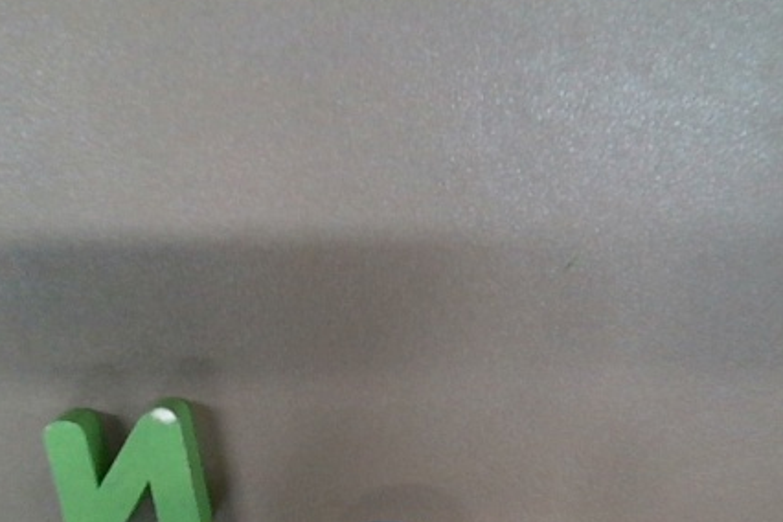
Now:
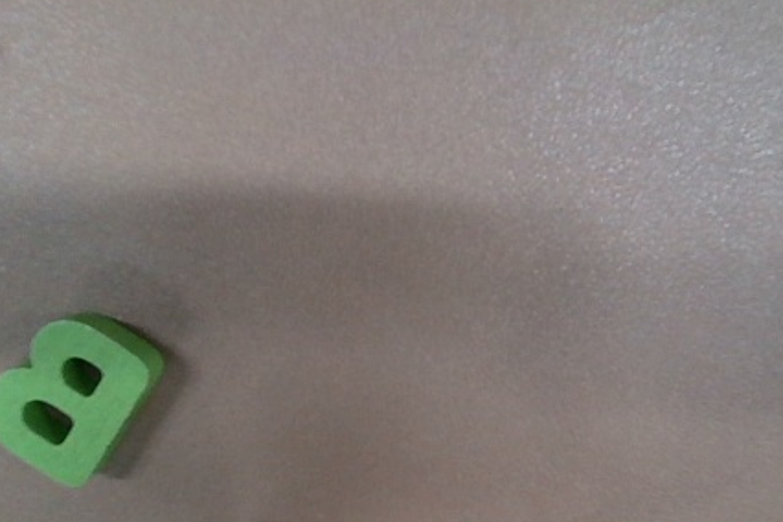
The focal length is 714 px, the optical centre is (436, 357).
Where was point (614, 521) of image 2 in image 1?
[397, 328]
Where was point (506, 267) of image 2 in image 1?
[248, 79]
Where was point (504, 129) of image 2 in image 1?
out of view
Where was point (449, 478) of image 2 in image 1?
[229, 301]
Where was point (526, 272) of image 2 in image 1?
[268, 83]
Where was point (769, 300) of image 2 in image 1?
[510, 85]
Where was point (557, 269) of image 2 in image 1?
[298, 76]
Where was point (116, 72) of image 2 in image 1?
out of view
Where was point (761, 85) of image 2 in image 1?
out of view
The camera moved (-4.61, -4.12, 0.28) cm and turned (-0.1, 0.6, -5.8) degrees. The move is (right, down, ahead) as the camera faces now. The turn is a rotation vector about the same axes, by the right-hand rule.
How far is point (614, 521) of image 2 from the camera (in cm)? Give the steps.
Match in image 1: (397, 328)
Lens distortion: small
With the camera's turn undone = (397, 328) rotated by (0.1, -0.6, 5.8) degrees = (393, 323)
Disparity in x = 393 − 614 = -221 px
Pixels from centre = 393 − 436 = -43 px
Depth = (focal length × move right − pixels from centre × move ahead) ÷ disparity = (714 × (-4.61) − (-43) × 0.28) ÷ (-221) = (-3291.54 − (-12.04)) ÷ (-221) = -3279.5 ÷ (-221) = 14.8 cm
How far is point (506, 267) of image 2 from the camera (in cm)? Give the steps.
Match in image 1: (248, 79)
Lens distortion: small
With the camera's turn undone = (248, 79) rotated by (0.1, -0.6, 5.8) degrees = (269, 59)
Disparity in x = 269 − 506 = -237 px
Pixels from centre = 269 − 436 = -167 px
Depth = (focal length × move right − pixels from centre × move ahead) ÷ disparity = (714 × (-4.61) − (-167) × 0.28) ÷ (-237) = (-3291.54 − (-46.76)) ÷ (-237) = -3244.78 ÷ (-237) = 13.7 cm
